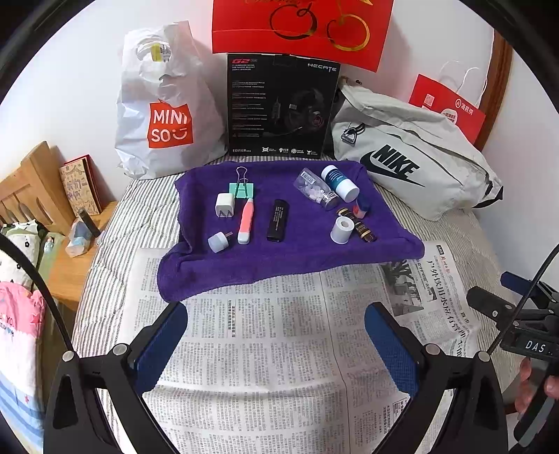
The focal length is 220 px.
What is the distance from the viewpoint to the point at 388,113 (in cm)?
32.0

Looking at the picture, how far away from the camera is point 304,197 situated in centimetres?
36.4

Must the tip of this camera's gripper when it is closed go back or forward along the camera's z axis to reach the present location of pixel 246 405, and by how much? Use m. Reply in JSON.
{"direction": "forward", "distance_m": 0.035}

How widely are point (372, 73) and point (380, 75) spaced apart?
0.92 inches

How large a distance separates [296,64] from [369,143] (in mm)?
211

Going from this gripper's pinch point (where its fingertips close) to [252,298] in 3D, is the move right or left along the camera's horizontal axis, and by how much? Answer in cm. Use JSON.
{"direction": "left", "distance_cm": 2.9}

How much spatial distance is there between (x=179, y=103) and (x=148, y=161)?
0.142m

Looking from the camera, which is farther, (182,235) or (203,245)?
(203,245)

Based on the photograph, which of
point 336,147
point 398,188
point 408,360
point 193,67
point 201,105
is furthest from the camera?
point 336,147

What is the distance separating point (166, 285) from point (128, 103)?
12.85 inches

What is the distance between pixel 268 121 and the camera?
1.243 ft

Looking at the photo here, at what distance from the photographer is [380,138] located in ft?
1.168

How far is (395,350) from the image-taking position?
0.070 metres

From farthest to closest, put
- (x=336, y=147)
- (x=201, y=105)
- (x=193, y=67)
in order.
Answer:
(x=336, y=147) → (x=201, y=105) → (x=193, y=67)

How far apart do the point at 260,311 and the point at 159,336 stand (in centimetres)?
18.1

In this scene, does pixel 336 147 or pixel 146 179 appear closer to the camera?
pixel 146 179

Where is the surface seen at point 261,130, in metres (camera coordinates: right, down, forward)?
(-0.031, -0.230, 0.395)

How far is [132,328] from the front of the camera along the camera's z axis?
0.691 feet

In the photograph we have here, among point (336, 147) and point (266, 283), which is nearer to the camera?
point (266, 283)

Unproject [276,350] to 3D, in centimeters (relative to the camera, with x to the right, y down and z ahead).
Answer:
(0.1, 12.0, 21.7)

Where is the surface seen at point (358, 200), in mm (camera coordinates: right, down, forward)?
(135, -68, 327)

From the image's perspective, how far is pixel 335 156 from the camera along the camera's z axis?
45.9cm

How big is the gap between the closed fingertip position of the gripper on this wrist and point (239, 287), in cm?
14.1

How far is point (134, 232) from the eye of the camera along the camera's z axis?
302mm

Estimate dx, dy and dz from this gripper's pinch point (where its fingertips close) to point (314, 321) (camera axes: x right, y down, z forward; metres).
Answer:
(0.046, 0.060, 0.112)

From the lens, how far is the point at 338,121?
0.397 meters

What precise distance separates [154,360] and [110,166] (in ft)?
2.269
